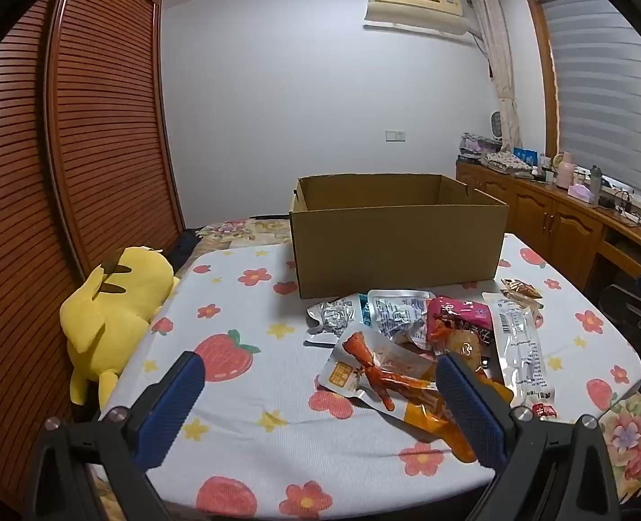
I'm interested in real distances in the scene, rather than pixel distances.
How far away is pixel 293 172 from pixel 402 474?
86.39 inches

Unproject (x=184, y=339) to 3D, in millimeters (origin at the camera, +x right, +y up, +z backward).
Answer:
(-169, -96, -303)

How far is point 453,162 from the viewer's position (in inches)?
85.73

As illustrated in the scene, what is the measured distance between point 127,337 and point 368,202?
61.2cm

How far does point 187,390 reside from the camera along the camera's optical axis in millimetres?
85

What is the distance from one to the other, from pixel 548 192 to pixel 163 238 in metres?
2.016

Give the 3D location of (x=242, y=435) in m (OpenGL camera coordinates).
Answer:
(-0.066, -0.146, -0.190)

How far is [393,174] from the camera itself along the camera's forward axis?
524 millimetres

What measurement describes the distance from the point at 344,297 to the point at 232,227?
3.929 ft

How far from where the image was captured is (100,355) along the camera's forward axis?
1.445 feet

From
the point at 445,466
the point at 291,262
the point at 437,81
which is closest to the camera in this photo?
the point at 445,466

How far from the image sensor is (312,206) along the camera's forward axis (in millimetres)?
544

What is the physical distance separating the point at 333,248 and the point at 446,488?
0.924 ft

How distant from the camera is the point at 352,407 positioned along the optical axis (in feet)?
0.705

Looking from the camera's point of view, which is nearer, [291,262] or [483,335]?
[483,335]

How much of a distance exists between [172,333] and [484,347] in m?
0.370

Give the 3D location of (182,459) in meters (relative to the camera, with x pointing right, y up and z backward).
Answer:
(-0.115, -0.162, -0.161)

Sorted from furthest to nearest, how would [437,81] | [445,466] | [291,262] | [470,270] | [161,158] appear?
[437,81] → [161,158] → [291,262] → [470,270] → [445,466]

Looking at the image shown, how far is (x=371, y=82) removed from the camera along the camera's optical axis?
6.046 ft

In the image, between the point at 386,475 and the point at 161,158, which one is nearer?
the point at 386,475

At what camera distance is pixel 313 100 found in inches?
74.38

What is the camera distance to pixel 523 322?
0.760 ft

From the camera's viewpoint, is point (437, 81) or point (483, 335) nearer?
point (483, 335)
